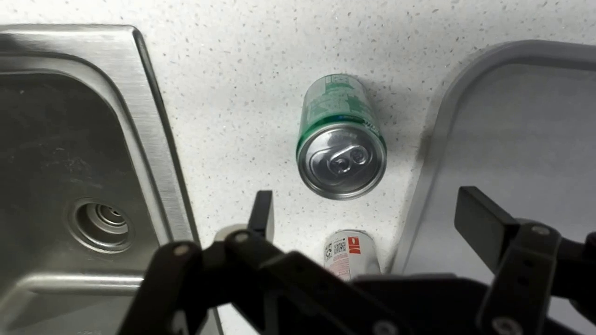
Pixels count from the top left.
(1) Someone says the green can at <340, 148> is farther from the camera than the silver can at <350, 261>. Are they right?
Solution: no
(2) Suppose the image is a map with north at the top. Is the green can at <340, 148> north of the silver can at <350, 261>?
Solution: yes
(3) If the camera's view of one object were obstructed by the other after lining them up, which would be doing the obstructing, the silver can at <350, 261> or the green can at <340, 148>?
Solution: the green can
